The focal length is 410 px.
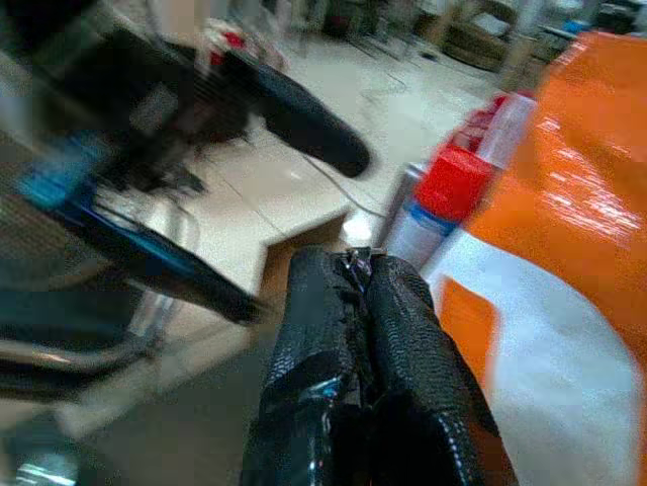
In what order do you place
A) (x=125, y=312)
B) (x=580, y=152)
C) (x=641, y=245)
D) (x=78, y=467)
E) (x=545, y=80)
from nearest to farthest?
(x=641, y=245)
(x=580, y=152)
(x=545, y=80)
(x=78, y=467)
(x=125, y=312)

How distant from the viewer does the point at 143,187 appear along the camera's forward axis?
0.492ft

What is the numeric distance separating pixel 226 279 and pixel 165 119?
0.060m

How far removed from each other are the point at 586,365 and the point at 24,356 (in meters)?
0.531

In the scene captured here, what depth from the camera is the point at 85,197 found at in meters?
0.125

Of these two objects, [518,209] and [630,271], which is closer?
[630,271]

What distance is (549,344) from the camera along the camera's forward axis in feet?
0.655

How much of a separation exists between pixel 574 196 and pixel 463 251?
74 mm

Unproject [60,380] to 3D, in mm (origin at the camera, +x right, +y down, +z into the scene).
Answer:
(-302, 164, 470)

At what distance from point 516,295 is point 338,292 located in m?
0.178

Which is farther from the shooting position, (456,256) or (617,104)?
(456,256)

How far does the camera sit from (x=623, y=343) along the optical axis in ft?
0.571

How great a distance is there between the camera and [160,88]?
0.137 metres

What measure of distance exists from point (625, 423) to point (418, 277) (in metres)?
0.159

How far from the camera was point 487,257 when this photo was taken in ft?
0.767

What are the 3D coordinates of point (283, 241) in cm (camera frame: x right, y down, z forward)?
(-8.6, 0.7, 91.8)

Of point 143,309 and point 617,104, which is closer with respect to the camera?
point 617,104

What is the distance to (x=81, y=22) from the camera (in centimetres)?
12.6

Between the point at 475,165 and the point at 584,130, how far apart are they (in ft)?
0.555

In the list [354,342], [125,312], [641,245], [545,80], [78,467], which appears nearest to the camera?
[354,342]

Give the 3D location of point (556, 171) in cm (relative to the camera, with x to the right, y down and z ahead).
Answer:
(11.9, -3.4, 20.5)

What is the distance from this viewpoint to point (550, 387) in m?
0.200

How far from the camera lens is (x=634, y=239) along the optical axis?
16.9 cm
